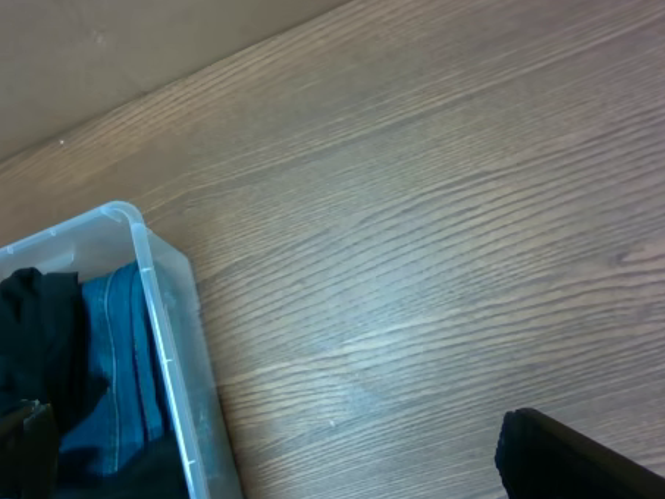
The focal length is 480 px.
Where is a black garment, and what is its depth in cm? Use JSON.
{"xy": [25, 326], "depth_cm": 45.1}
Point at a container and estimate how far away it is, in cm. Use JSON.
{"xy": [100, 239], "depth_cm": 46.4}
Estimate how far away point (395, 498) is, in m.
0.443
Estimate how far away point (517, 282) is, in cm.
45.1
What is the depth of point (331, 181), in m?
0.522
